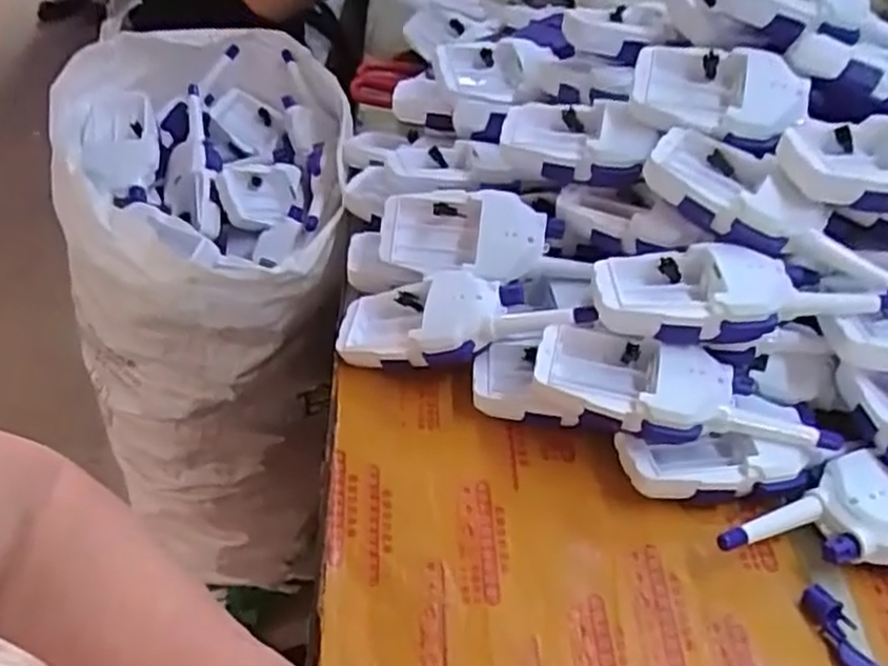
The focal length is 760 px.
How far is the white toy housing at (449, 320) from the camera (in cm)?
48.3
